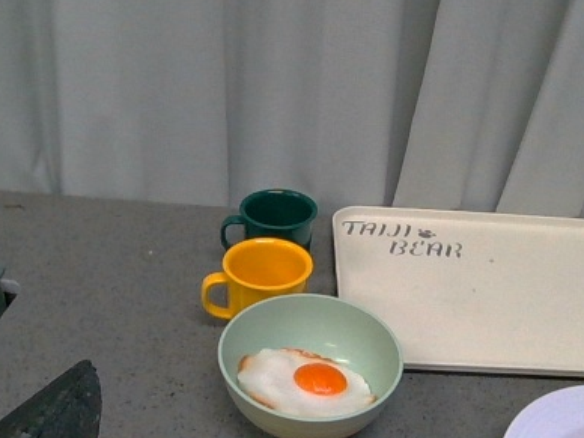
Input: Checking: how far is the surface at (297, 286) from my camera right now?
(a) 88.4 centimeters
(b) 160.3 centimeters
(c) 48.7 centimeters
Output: (c) 48.7 centimeters
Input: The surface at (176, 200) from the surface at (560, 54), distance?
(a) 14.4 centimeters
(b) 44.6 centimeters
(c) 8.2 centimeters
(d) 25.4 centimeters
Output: (b) 44.6 centimeters
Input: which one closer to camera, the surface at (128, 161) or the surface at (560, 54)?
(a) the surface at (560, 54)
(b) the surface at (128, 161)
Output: (a) the surface at (560, 54)
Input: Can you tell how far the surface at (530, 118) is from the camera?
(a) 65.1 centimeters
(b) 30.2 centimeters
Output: (a) 65.1 centimeters
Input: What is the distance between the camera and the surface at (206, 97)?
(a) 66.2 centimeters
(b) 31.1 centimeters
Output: (a) 66.2 centimeters
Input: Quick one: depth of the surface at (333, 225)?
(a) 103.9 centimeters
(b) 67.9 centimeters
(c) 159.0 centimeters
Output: (b) 67.9 centimeters
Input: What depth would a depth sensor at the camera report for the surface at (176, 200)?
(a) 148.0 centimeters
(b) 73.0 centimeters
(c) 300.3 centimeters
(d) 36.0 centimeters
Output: (b) 73.0 centimeters
